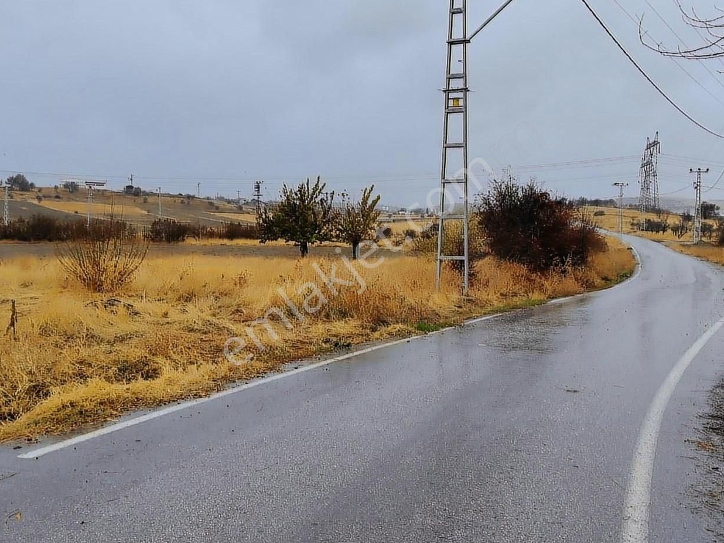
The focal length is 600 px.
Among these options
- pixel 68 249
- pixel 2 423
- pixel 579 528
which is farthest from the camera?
pixel 68 249

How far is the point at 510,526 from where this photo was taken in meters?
3.58

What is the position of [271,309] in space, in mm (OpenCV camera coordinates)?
(-1877, 793, 12468)

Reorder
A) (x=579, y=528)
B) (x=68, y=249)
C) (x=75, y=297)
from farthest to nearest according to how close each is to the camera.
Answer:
(x=68, y=249), (x=75, y=297), (x=579, y=528)

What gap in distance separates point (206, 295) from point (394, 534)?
477 inches

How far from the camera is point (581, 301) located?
17.4 m

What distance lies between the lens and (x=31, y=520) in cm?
367

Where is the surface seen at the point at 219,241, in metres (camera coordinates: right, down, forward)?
(-12.45, -2.67, 52.72)

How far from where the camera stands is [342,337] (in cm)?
1039

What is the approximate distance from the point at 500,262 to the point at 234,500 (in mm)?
18655

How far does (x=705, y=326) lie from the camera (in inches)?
491

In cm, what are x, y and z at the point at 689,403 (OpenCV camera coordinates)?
(355, 143, 644)

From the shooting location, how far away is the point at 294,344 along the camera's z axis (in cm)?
959

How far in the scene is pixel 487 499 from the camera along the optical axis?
13.0ft

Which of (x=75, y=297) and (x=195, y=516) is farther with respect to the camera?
(x=75, y=297)

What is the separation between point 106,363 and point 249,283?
859 centimetres

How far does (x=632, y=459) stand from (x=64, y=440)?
469 cm

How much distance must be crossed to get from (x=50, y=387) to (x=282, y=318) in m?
5.49

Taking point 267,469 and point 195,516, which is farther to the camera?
point 267,469

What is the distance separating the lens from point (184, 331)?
1024cm

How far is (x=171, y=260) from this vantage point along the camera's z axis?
2241 centimetres

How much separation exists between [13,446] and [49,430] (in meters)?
0.39

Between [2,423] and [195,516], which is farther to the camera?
[2,423]
